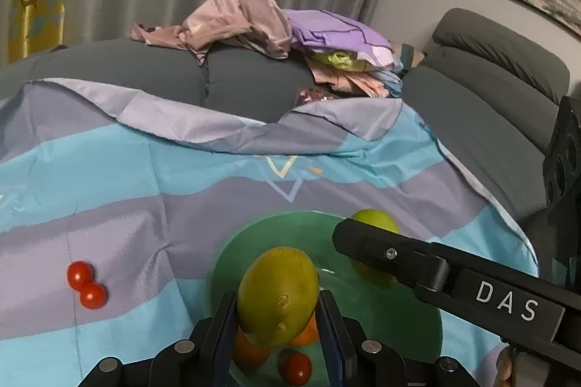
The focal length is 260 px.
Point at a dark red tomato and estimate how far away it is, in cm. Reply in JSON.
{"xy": [92, 295], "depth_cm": 20.2}
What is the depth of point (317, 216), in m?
0.274
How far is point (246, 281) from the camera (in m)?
0.109
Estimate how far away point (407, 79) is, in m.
0.682
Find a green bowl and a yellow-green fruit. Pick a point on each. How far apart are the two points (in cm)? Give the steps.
Green bowl: pixel (391, 315), depth ~ 25.7 cm
Yellow-green fruit: pixel (279, 286), depth ~ 10.3 cm
Gap in the image plane ~ 14.0 cm
Depth gap = 25.7 - 10.3 = 15.4 cm
Distance = sqrt(gap in the image plane**2 + depth gap**2) = sqrt(14.0**2 + 15.4**2) = 20.8 cm
